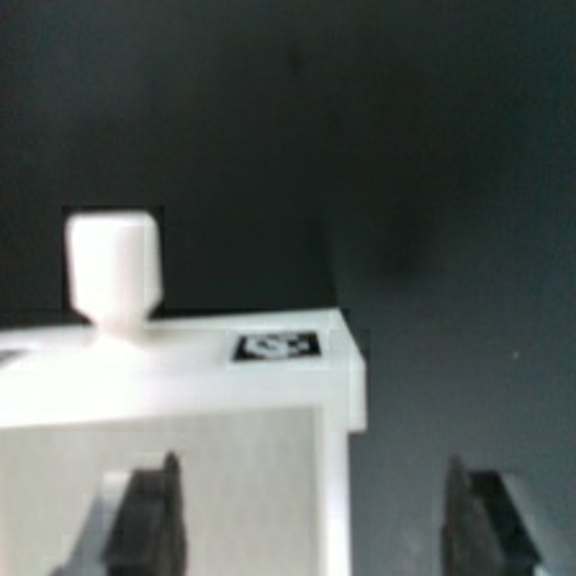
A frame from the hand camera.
Looking at this photo, what's the depth of the white tray located at (181,425)?
0.125m
Range to point (394,222)?
0.120m
Find the depth of point (307,142).
0.118m
What's the distance to point (263,153) from the camera position?
0.118m
